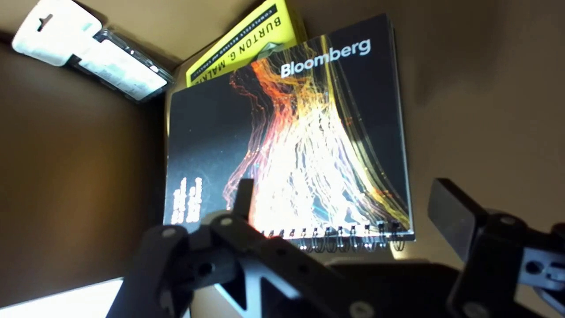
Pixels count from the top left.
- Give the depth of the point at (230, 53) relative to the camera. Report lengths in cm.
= 31.6
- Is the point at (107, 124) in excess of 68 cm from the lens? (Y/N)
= N
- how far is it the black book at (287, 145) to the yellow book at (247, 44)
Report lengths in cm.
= 12.0
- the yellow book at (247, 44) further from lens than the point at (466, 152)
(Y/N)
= Y
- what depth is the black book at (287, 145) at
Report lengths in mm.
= 244
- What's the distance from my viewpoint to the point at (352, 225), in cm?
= 20.2
